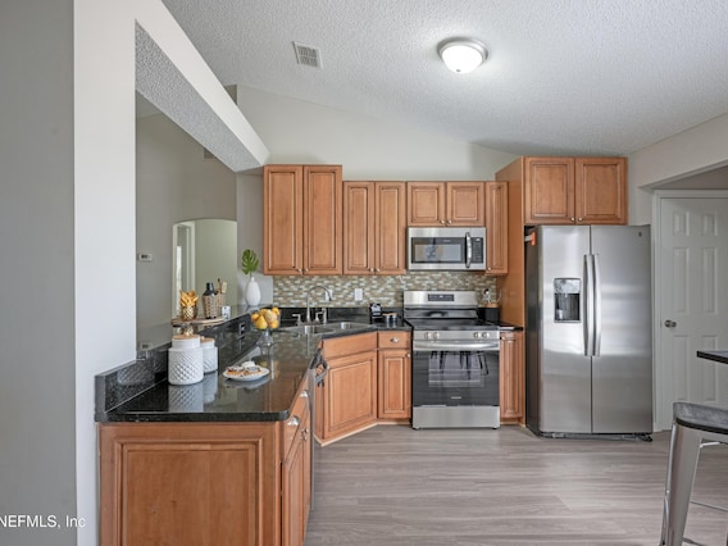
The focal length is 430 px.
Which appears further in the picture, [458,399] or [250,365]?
[458,399]

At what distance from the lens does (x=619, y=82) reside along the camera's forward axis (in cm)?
290

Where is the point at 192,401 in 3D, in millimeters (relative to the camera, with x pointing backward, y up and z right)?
(-1583, -473, -629)

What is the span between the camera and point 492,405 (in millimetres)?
3826

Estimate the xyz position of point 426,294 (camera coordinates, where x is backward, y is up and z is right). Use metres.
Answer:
(-4.43, -0.22, 0.63)

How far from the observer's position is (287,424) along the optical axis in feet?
4.99

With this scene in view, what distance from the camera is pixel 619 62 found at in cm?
269

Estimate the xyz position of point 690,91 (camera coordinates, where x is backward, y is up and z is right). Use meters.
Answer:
(-2.84, 1.17, 2.10)

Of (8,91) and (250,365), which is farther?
(250,365)

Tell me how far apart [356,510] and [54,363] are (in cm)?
183

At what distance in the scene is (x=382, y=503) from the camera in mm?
2565

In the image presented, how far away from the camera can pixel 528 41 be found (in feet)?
8.69

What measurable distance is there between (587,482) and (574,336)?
119 cm

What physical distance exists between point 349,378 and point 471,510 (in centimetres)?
146

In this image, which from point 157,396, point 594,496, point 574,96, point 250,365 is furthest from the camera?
point 574,96

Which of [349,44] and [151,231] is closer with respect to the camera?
[349,44]

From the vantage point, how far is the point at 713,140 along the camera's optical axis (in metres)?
3.11

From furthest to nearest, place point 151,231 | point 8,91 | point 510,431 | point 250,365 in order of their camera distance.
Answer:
point 151,231 > point 510,431 > point 250,365 > point 8,91

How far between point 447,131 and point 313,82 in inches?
54.8

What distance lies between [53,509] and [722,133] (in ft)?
13.7

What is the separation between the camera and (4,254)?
134 centimetres

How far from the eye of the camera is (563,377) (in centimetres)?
367

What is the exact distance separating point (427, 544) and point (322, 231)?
2644 millimetres
